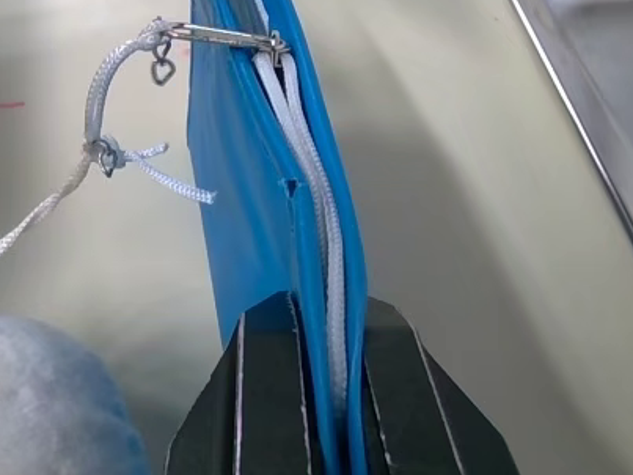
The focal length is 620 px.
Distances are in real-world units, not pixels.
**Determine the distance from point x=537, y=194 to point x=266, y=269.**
11.9 centimetres

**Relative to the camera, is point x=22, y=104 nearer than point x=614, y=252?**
nope

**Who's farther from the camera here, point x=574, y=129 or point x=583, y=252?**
point x=574, y=129

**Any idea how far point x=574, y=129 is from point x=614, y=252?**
5.2 centimetres

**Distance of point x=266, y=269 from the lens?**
10.4 centimetres

